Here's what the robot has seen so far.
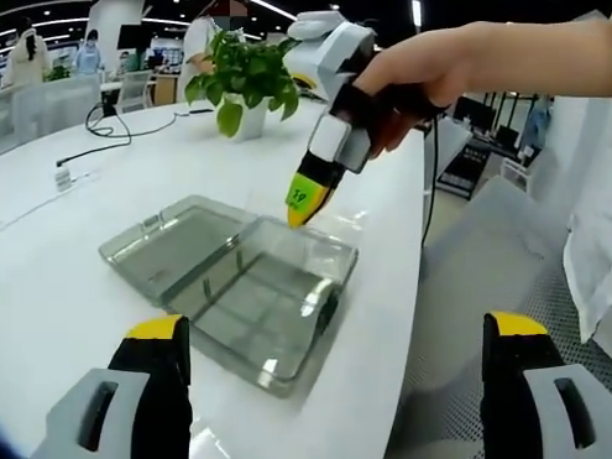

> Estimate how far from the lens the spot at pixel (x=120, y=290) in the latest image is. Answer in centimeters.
21.7 centimeters
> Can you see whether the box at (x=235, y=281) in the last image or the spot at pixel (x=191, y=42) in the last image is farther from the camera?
the spot at pixel (x=191, y=42) in the last image
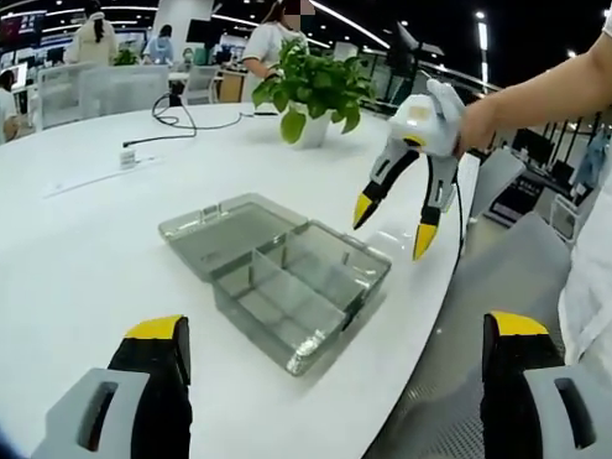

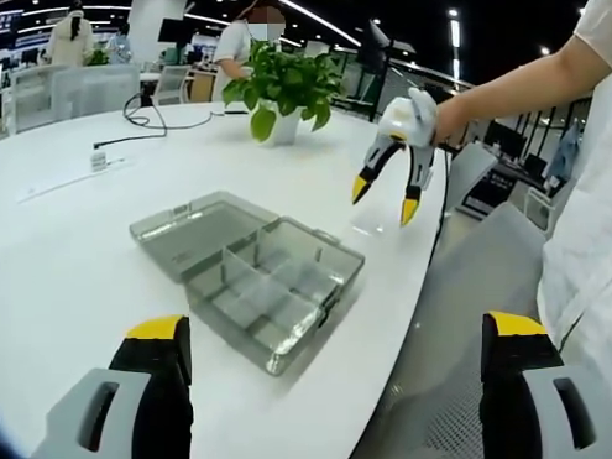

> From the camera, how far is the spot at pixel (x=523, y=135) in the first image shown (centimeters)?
197.7 centimeters
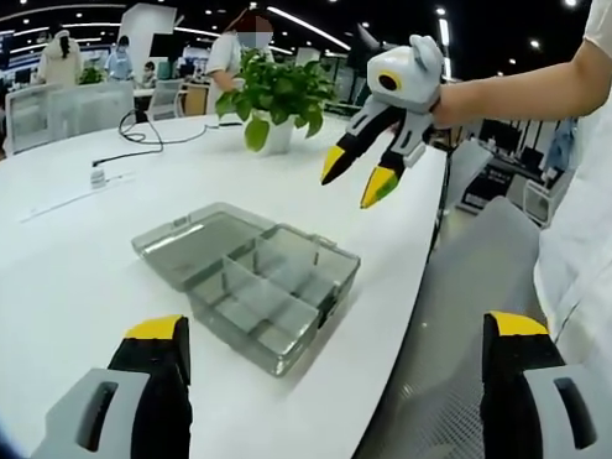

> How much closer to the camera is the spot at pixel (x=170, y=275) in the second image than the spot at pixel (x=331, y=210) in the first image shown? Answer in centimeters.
16.2 centimeters
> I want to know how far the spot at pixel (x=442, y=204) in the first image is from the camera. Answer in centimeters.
236.1 centimeters
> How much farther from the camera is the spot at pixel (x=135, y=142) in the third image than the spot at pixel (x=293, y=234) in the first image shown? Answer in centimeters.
26.5 centimeters
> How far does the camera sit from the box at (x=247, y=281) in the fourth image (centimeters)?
24.9 centimeters
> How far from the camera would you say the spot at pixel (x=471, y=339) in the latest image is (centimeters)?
19.2 centimeters
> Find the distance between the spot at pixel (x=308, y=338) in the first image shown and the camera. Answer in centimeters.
22.2 centimeters
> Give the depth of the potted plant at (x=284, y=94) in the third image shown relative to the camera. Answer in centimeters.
63.8 centimeters
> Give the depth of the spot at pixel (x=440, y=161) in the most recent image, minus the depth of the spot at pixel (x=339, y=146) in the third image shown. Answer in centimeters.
31.0 centimeters
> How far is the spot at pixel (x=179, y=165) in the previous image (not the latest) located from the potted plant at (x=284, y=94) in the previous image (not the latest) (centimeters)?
34.2 centimeters
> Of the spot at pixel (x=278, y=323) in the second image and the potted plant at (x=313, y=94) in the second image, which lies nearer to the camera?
the spot at pixel (x=278, y=323) in the second image
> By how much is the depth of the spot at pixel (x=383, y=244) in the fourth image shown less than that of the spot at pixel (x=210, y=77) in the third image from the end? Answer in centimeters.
218.9 centimeters
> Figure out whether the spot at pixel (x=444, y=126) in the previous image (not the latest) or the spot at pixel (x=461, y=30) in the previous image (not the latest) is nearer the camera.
the spot at pixel (x=444, y=126) in the previous image (not the latest)
